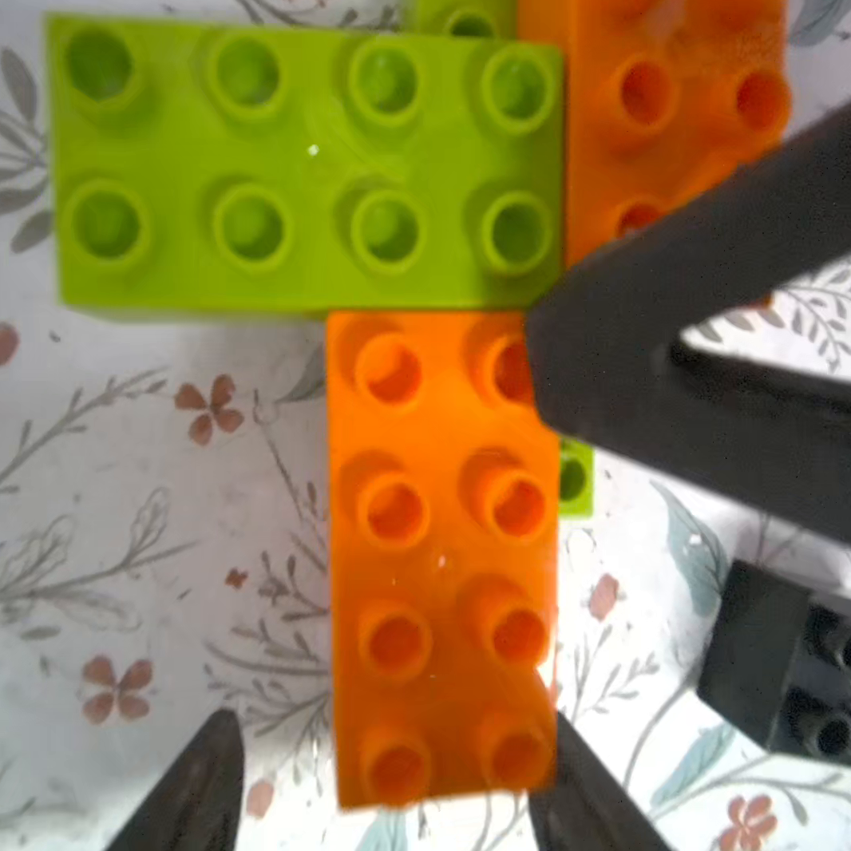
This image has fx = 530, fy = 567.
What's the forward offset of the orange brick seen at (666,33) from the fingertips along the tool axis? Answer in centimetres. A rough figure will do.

Around 2 centimetres forward.

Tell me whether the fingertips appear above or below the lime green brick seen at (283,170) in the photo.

In the photo, the fingertips are below the lime green brick seen at (283,170).

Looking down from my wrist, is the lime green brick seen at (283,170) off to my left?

Yep.

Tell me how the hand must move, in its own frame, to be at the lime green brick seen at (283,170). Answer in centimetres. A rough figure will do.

It's 1 centimetre left, 9 centimetres up and 1 centimetre forward in the gripper's frame.

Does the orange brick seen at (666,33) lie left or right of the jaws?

Going by the photo, right.

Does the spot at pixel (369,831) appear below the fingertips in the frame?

Yep.

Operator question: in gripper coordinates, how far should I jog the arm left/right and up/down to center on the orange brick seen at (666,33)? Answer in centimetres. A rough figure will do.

The in-plane displacement from the gripper axis to the orange brick seen at (666,33) amounts to 3 centimetres right and 10 centimetres up.

